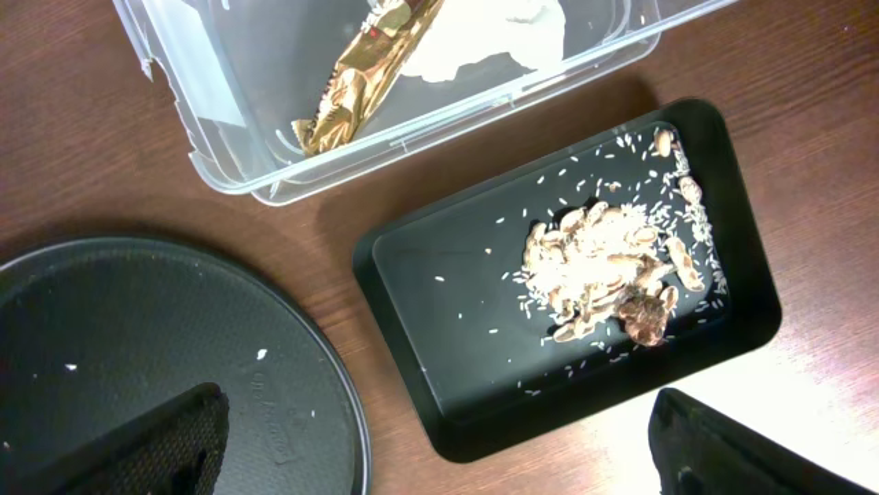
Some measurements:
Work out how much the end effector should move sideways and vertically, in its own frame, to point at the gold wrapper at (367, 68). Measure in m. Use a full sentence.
The sideways and vertical offset from the gripper's axis to the gold wrapper at (367, 68) is 0.05 meters to the left and 0.06 meters up.
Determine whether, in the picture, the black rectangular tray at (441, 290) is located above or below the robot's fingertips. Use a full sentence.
In the picture, the black rectangular tray at (441, 290) is above the robot's fingertips.
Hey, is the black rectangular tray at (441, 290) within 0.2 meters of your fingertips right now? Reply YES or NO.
NO
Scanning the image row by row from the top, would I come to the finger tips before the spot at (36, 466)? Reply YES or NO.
YES.
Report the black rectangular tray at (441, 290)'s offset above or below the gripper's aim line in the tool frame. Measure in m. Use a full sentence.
In the gripper's frame, the vertical correction needed to align with the black rectangular tray at (441, 290) is 0.10 meters down.
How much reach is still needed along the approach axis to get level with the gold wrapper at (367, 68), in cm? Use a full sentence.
The gold wrapper at (367, 68) lies ahead of the gripper tips, along the gripper axis, by 23 centimeters.
